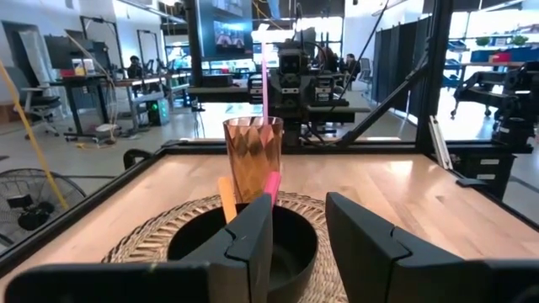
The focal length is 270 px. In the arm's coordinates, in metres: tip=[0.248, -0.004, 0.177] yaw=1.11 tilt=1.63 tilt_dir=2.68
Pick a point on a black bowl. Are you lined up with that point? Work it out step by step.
Black bowl: at (295, 234)
Spot straight below the gripper: below the image
Gap right in the image ≈ 0.015 m
Gap up in the image ≈ 0.196 m
Image right, in the arm's axes = (cos(yaw), sin(yaw)) = (cos(1.11), sin(1.11)) = (0.445, 0.896)
Image up, in the arm's axes = (-sin(yaw), cos(yaw)) = (-0.896, 0.445)
Move = gap right * image right + gap up * image up = 0.015 * (0.445, 0.896) + 0.196 * (-0.896, 0.445) = (-0.169, 0.101) m
Target = tip + move = (0.248, -0.004) + (-0.169, 0.101) = (0.079, 0.097) m
Length of the move = sqrt((-0.169)^2 + 0.101^2) = 0.197 m
Lined up (within 0.02 m)? 0.197 >= 0.02, so no
